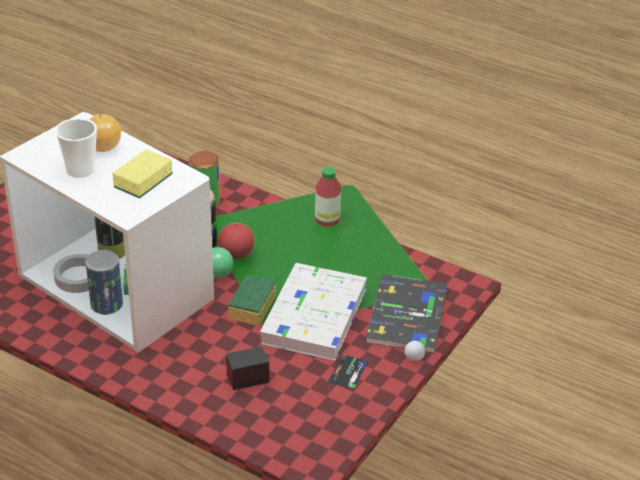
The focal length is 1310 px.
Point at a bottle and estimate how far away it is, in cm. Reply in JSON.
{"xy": [328, 199], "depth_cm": 288.0}
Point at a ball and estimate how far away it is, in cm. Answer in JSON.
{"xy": [221, 263], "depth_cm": 273.6}
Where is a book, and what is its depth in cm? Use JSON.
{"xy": [313, 311], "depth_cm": 265.1}
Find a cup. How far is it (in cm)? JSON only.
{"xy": [77, 146], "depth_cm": 247.9}
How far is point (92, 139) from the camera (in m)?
2.491
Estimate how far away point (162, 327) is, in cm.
262.4
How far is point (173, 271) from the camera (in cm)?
257.4
